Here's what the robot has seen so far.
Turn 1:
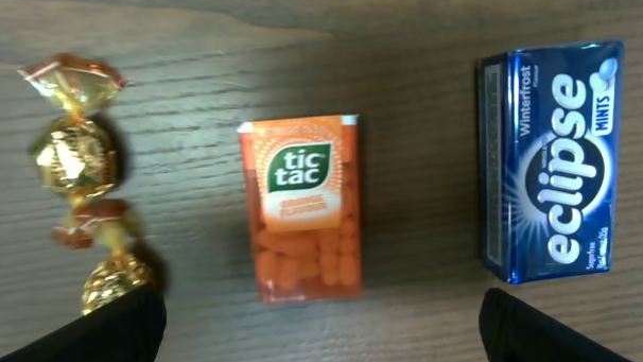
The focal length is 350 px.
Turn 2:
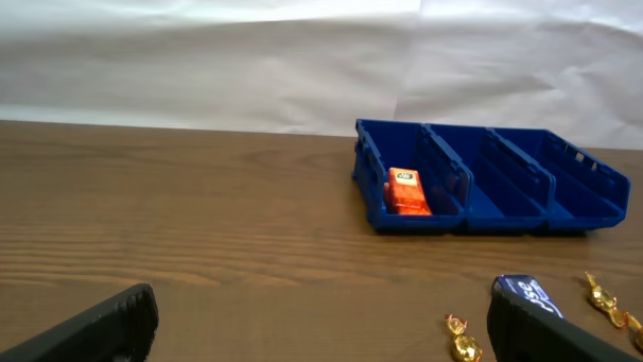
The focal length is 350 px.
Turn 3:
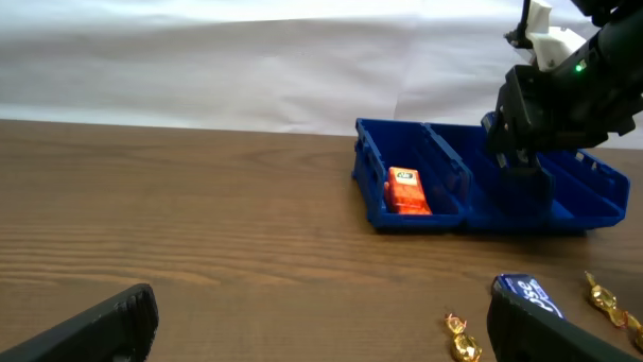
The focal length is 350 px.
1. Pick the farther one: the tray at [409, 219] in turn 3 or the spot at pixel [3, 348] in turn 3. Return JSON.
{"estimate": "tray at [409, 219] in turn 3"}
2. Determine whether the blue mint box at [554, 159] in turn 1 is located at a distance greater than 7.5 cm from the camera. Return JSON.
{"estimate": true}
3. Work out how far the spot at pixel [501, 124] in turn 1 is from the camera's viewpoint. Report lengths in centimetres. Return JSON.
{"estimate_cm": 11.2}
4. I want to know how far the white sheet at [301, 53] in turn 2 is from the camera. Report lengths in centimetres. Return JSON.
{"estimate_cm": 55.0}
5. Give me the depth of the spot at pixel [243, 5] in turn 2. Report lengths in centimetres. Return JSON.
{"estimate_cm": 50.9}
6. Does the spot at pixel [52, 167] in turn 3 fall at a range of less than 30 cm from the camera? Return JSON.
{"estimate": false}
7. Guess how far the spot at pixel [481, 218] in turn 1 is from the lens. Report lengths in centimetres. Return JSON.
{"estimate_cm": 13.4}
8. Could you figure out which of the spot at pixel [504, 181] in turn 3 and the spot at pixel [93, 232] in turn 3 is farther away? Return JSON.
{"estimate": "spot at pixel [504, 181] in turn 3"}
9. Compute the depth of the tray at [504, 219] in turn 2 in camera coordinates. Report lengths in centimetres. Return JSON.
{"estimate_cm": 39.2}
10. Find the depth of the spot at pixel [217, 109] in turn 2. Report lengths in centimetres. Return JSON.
{"estimate_cm": 59.0}
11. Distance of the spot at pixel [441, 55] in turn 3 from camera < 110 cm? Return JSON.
{"estimate": true}
